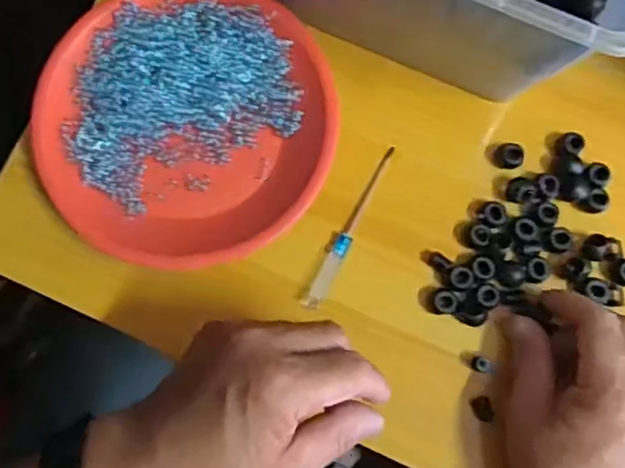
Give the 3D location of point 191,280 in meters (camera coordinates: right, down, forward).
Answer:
(-0.082, 0.032, 0.446)

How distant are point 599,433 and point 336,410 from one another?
0.141 m

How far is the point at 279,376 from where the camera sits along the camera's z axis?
0.305m

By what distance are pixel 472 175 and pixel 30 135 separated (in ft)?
0.978

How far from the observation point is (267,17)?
443 millimetres

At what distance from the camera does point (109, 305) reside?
1.421ft

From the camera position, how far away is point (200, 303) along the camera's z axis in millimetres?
445

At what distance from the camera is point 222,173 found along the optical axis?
1.470ft

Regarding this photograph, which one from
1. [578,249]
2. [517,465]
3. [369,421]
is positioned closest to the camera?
[369,421]

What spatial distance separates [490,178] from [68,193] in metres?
0.282

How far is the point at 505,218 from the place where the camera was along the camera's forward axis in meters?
0.446

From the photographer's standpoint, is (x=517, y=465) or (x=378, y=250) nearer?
(x=517, y=465)

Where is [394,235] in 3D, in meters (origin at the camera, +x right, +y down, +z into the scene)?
(0.054, 0.001, 0.454)

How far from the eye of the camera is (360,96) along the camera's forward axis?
0.468 m

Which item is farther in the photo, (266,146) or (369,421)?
(266,146)

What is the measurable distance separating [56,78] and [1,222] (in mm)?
103

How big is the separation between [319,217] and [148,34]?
170mm

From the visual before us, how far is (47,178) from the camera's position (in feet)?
1.401

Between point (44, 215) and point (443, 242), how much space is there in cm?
26.5

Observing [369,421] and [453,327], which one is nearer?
[369,421]

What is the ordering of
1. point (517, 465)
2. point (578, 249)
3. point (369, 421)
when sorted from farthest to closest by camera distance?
1. point (578, 249)
2. point (517, 465)
3. point (369, 421)

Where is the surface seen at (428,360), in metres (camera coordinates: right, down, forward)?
(0.075, 0.083, 0.447)

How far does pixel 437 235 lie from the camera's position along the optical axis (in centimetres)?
45.4
